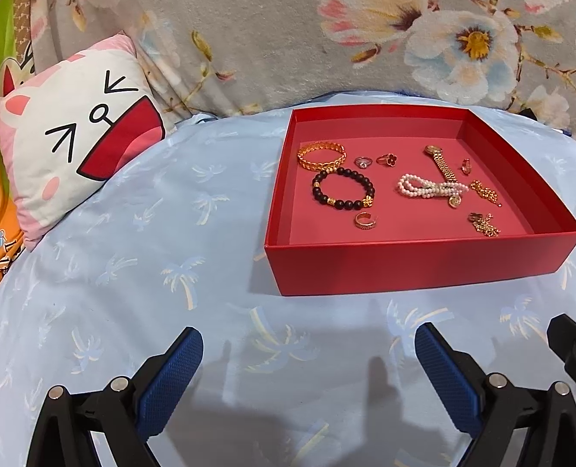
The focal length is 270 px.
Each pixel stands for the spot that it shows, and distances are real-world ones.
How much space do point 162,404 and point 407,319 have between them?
14.1cm

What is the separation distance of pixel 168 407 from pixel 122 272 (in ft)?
0.63

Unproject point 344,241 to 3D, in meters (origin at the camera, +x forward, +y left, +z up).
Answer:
(0.204, -0.044, -0.006)

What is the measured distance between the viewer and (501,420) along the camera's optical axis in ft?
0.12

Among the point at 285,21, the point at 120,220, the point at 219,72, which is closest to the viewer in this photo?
the point at 120,220

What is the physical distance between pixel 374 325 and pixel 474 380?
0.09m

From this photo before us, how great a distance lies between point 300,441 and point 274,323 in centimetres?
7.6

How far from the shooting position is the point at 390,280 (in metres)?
0.15

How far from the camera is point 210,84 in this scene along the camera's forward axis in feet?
1.48

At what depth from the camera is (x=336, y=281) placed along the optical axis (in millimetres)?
158

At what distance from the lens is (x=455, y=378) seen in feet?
0.20

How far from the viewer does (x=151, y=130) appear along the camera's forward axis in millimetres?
413

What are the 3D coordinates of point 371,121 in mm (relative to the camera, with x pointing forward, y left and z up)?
(308, -104, 146)

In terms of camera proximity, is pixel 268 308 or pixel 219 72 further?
pixel 219 72

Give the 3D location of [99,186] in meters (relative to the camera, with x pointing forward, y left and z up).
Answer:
(0.368, 0.325, 0.085)

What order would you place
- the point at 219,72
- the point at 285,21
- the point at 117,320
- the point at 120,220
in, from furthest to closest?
1. the point at 219,72
2. the point at 285,21
3. the point at 120,220
4. the point at 117,320

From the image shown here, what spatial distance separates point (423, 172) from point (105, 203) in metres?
0.43

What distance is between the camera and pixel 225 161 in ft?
1.10

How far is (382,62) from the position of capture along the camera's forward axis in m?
0.37

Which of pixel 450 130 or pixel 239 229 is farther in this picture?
pixel 450 130

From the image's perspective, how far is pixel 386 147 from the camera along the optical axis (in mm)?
301

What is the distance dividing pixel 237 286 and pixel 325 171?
150 mm

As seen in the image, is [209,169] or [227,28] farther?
[227,28]
